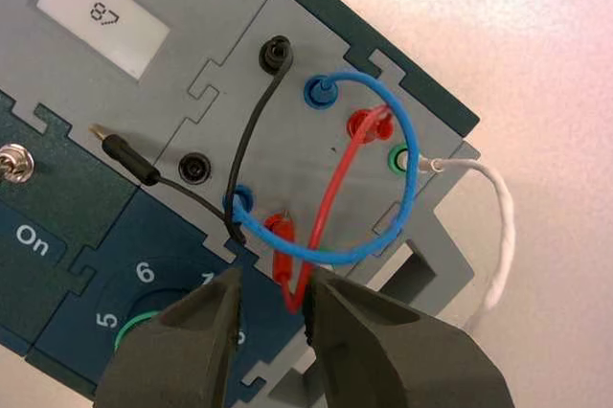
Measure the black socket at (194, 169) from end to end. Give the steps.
Real span ≈ 1.4 cm
Opposite edges: (194, 152), (194, 184)
Span in pixels = 184 - 152 = 32 px
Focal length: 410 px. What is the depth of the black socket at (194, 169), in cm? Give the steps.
Distance from the camera = focal length * real span / span in pixels = 410 * 1.4 / 32 = 17.9 cm
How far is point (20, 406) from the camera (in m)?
0.317
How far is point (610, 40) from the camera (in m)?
0.242
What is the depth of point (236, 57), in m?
0.165
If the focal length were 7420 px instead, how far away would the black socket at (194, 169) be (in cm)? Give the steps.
Distance from the camera = focal length * real span / span in pixels = 7420 * 1.4 / 32 = 324.6 cm
